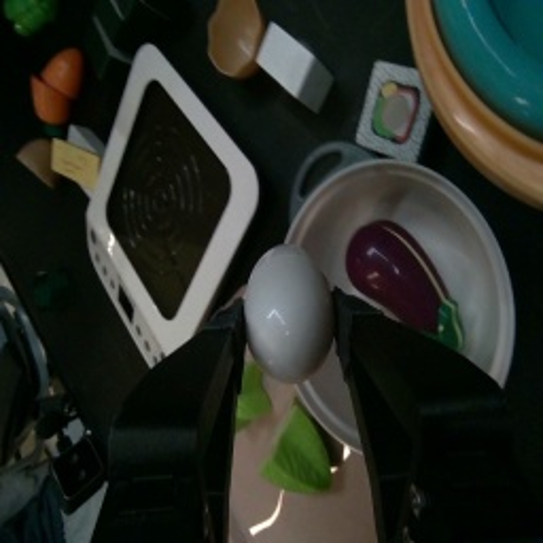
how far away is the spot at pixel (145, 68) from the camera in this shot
29.9 cm

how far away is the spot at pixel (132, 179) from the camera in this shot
31.6 cm

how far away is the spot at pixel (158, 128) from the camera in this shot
29.6 cm

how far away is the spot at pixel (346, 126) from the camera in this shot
23.3 cm

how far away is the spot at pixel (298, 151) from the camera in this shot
25.3 cm

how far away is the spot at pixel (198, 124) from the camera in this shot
27.0 cm

